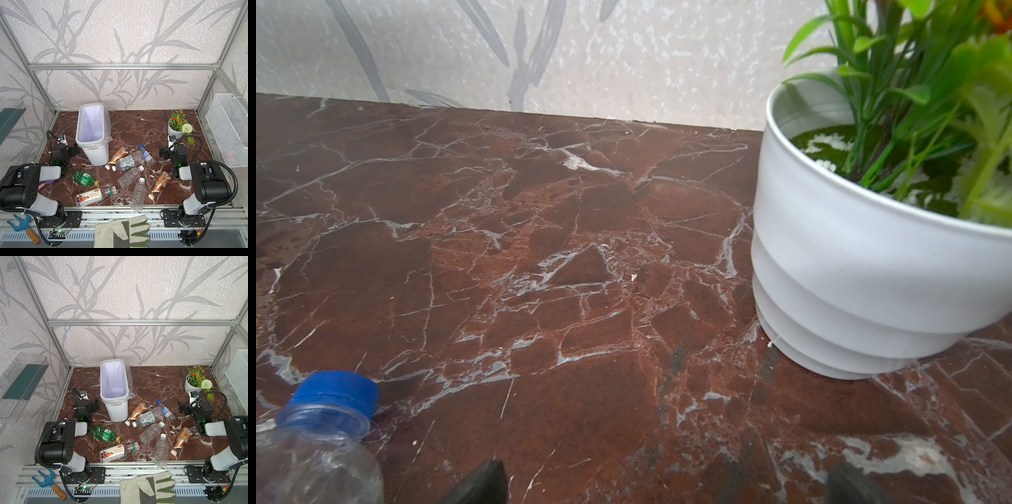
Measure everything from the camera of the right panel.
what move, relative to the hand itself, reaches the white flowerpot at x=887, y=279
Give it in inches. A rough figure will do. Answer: right: 3 inches, up: 2 inches and forward: 2 inches
